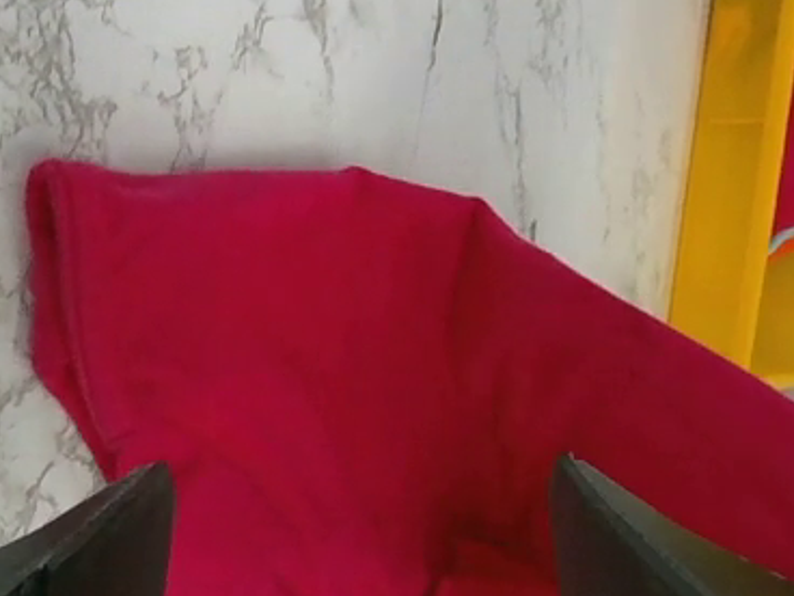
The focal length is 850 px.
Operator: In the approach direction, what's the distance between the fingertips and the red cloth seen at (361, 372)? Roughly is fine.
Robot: 0.12 m
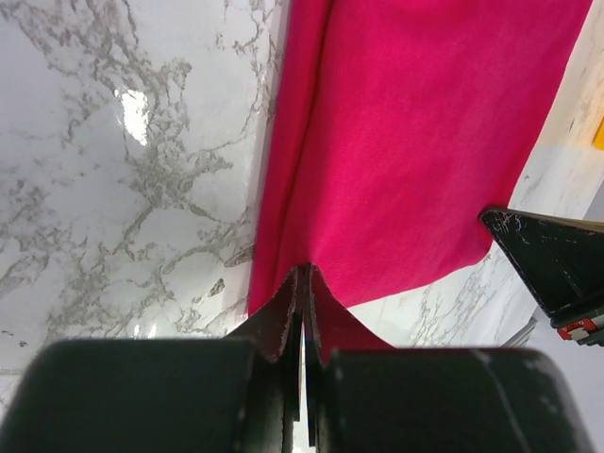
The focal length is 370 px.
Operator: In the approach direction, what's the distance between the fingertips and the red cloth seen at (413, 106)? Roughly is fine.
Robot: 0.07 m
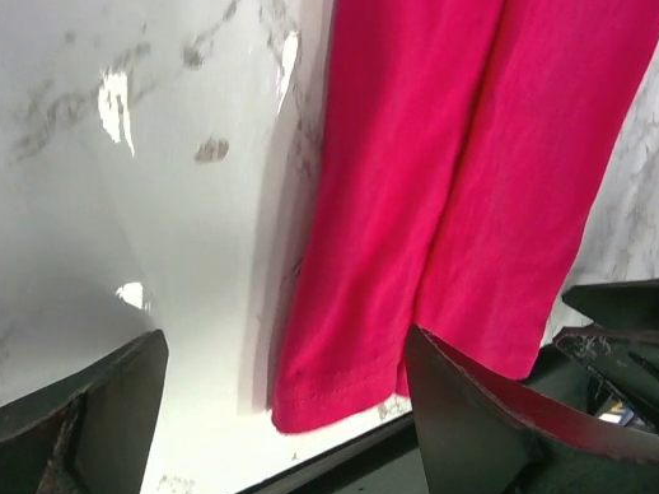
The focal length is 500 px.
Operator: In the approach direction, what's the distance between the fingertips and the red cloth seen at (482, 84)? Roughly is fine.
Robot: 0.09 m
